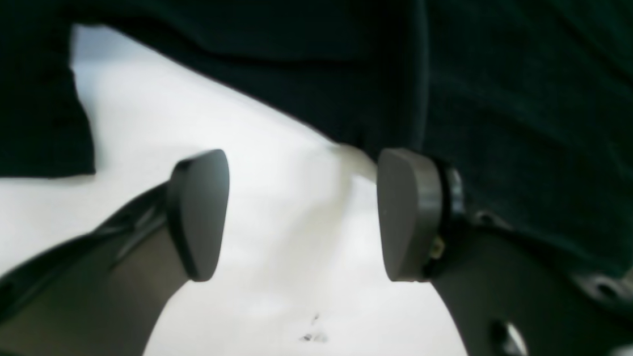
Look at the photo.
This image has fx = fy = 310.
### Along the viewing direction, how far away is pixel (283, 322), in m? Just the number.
0.154

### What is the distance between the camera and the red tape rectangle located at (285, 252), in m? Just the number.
no red tape rectangle in this image

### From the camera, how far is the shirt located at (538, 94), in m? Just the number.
0.151

